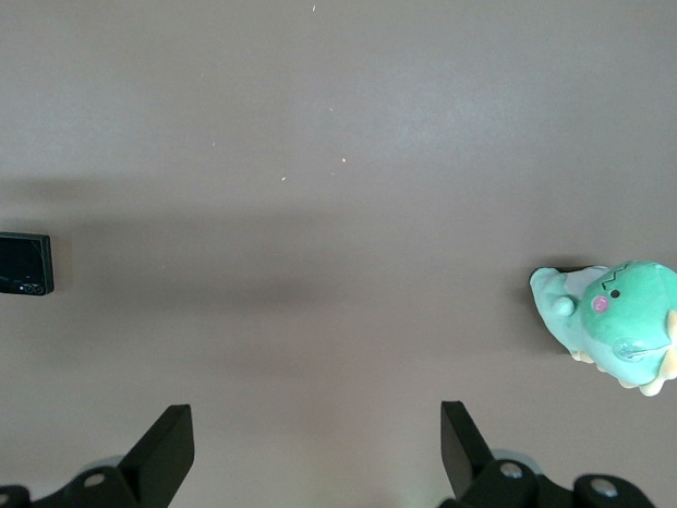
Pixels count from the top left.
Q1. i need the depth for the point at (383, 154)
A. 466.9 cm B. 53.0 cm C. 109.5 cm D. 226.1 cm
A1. B

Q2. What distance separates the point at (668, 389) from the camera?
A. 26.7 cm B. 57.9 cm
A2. B

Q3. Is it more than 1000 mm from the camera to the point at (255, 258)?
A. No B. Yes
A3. A

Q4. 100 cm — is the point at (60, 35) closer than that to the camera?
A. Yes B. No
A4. A

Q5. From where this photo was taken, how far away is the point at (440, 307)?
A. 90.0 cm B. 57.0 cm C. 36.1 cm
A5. B

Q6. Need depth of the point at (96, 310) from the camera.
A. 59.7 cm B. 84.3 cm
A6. A

